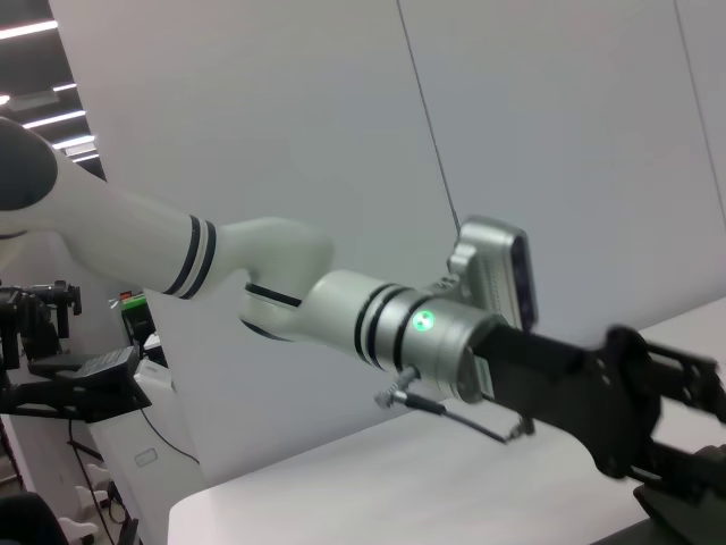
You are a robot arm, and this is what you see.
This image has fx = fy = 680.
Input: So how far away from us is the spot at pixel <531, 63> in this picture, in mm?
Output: 921 mm
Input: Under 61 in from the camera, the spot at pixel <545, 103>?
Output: yes
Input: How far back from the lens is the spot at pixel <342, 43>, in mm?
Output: 858 mm
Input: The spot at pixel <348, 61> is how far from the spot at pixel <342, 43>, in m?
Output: 0.023 m
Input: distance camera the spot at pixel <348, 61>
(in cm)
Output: 86.1 cm
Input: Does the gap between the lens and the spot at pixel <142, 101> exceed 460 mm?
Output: yes
